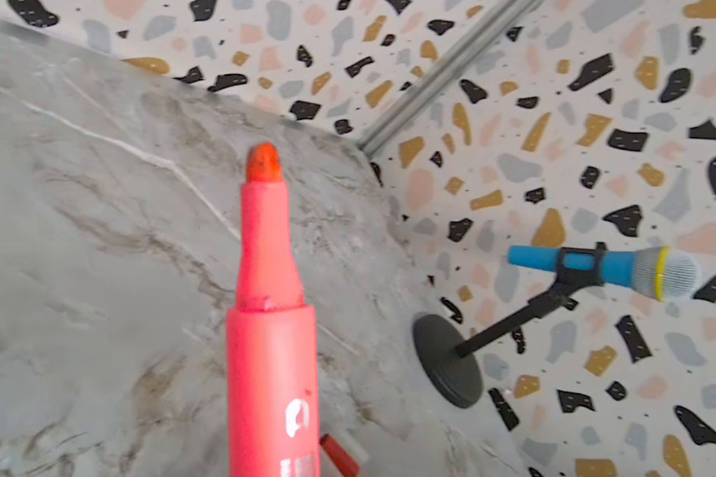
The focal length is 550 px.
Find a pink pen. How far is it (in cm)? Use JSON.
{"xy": [272, 333], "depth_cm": 8.7}
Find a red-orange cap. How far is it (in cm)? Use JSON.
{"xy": [262, 160], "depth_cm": 8.8}
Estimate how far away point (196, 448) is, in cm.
38.7
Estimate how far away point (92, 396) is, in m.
0.36
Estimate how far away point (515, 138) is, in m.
0.79
